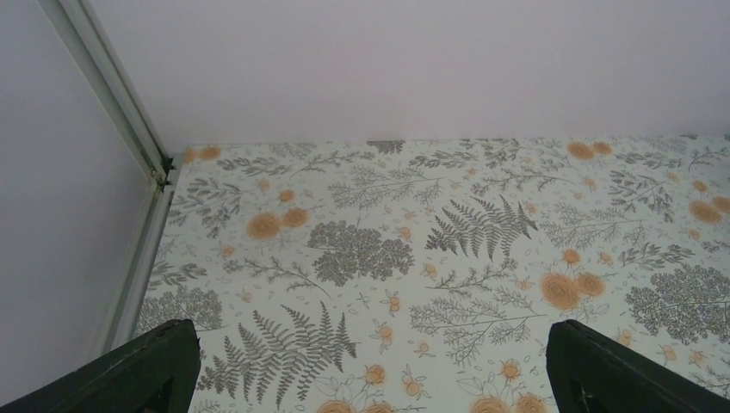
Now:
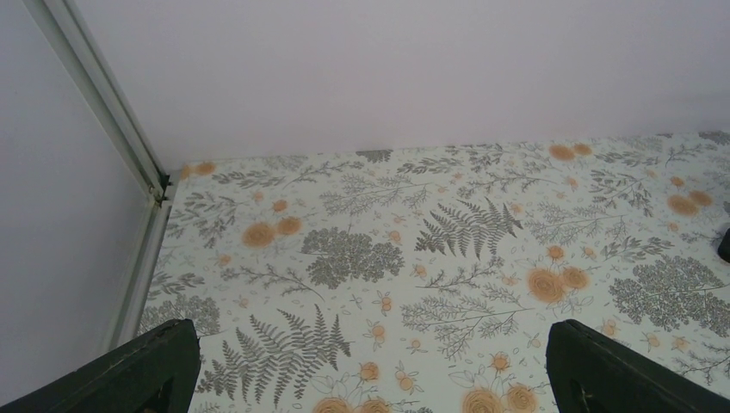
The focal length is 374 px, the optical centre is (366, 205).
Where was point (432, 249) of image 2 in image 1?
[443, 248]
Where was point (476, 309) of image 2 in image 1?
[487, 313]
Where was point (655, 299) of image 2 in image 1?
[673, 310]
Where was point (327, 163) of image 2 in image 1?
[336, 152]
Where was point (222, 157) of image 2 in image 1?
[227, 142]
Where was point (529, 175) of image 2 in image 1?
[546, 173]
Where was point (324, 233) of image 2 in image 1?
[332, 227]
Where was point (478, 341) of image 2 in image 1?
[488, 346]
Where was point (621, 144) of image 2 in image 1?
[643, 145]
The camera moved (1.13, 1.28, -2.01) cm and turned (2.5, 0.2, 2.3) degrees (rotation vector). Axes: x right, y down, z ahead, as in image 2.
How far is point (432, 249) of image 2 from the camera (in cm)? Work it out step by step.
In image 1: (443, 248)
Lens distortion: small
Without the rotation = (443, 248) rotated by (-2.5, -0.2, -2.3) degrees = (444, 261)
Shift in x = 444 - 432 = 12 px
Pixels from centre = 444 - 366 = 78 px
Depth = (focal length × move right - pixels from centre × move ahead) / shift = (374 × 1.13 - 78 × (-2.01)) / 12 = (422.62 - (-156.78)) / 12 = 579.4 / 12 = 48.3 cm
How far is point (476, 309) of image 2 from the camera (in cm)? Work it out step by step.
In image 1: (487, 313)
Lens distortion: small
Without the rotation = (487, 313) rotated by (-2.5, -0.2, -2.3) degrees = (492, 326)
Shift in y = 326 - 309 = 17 px
Pixels from centre = 326 - 205 = 121 px
Depth = (focal length × move down - pixels from centre × move ahead) / shift = (374 × 1.28 - 121 × (-2.01)) / 17 = (478.72 - (-243.21)) / 17 = 721.93 / 17 = 42.5 cm
